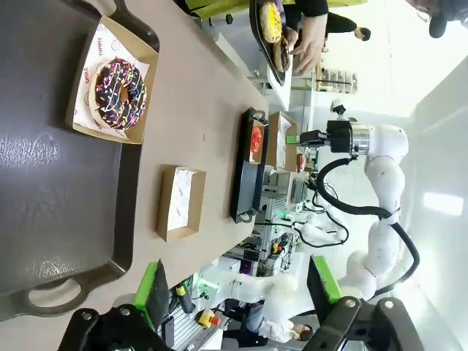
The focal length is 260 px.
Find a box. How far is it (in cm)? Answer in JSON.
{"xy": [168, 199], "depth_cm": 47.0}
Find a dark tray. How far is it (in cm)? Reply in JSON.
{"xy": [246, 202], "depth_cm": 98.4}
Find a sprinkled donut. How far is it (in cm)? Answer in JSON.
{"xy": [118, 91], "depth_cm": 29.3}
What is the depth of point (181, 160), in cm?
54.3
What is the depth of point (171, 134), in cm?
49.5
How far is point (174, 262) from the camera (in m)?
0.56
